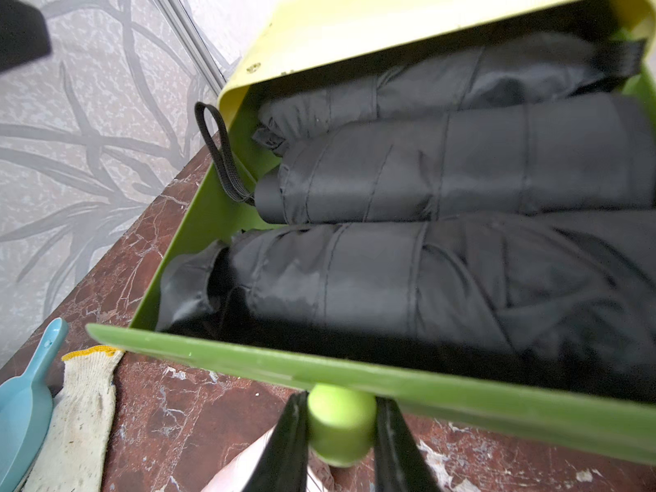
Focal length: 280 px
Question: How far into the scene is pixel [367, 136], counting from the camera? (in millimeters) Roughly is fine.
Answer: 119

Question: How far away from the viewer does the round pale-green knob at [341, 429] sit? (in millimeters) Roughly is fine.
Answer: 75

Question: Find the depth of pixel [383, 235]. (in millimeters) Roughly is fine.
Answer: 91

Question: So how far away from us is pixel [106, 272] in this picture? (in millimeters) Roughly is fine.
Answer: 500

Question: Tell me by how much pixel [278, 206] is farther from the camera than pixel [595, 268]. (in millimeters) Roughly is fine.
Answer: 71

